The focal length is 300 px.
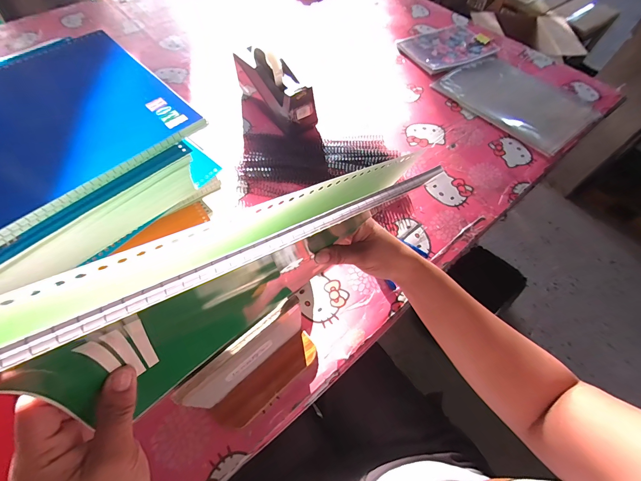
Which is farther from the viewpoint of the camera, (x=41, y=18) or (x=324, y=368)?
(x=41, y=18)

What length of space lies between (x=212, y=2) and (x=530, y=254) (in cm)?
163.7

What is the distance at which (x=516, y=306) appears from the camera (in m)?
1.307

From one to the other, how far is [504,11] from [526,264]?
5.175ft

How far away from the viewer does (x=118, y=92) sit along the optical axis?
0.962 feet

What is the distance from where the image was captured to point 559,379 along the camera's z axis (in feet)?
0.964

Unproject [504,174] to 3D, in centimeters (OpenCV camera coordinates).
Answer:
(35.7, -12.9, 58.5)

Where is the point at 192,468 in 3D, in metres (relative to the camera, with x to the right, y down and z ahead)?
(-0.149, 0.264, 0.349)

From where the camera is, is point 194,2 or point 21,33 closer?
point 21,33

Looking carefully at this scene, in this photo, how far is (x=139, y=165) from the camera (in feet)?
0.881

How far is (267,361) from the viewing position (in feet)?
1.325

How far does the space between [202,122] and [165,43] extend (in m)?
0.688

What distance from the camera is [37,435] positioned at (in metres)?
0.165

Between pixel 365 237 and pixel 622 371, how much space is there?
5.053ft

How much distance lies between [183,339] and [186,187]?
0.687ft

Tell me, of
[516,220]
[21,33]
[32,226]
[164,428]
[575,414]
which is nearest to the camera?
[32,226]

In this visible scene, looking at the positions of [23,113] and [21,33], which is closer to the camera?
[23,113]

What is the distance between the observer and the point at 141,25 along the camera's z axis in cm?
81.8

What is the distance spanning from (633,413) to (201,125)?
44.2 cm

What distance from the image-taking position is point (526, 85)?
709 mm

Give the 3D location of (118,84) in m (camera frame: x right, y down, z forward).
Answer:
(-0.202, -0.156, 0.301)

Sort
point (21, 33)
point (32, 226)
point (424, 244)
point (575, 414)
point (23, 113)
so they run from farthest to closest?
point (21, 33) → point (424, 244) → point (23, 113) → point (575, 414) → point (32, 226)

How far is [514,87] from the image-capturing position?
73.0cm
